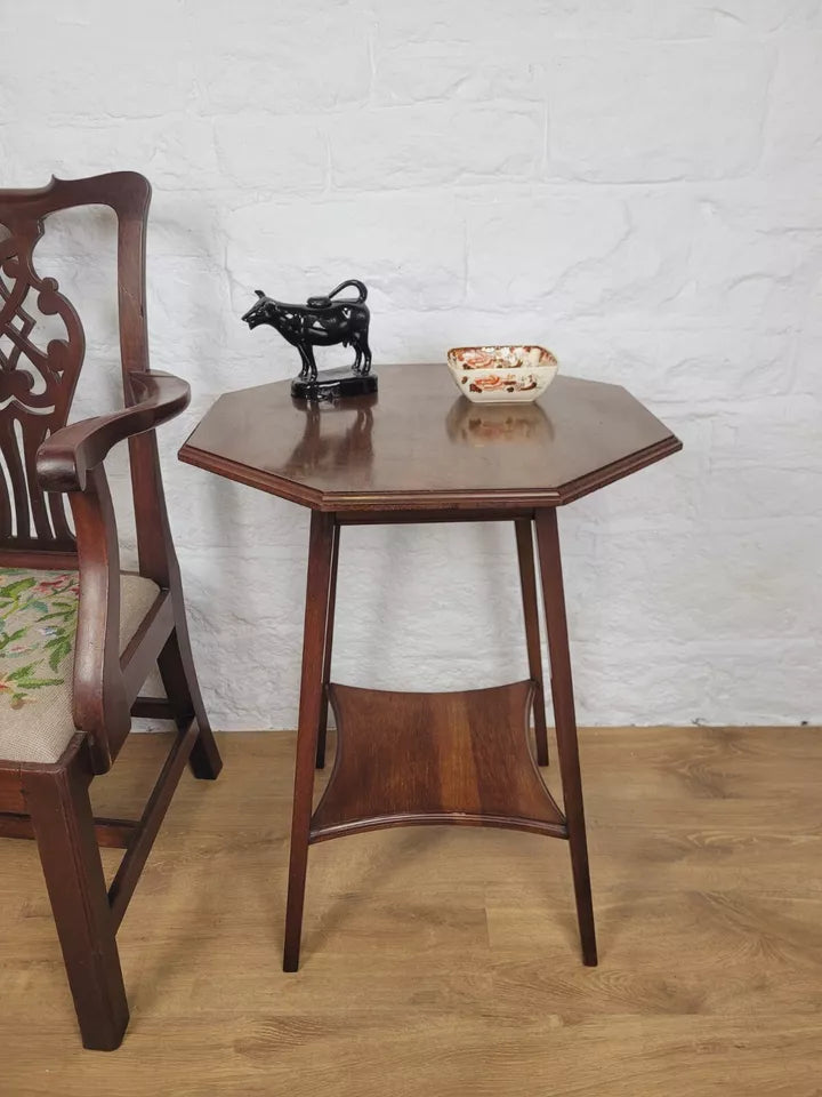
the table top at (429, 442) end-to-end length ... 0.60 m
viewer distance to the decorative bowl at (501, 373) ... 1.84 m
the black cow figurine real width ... 0.15 m
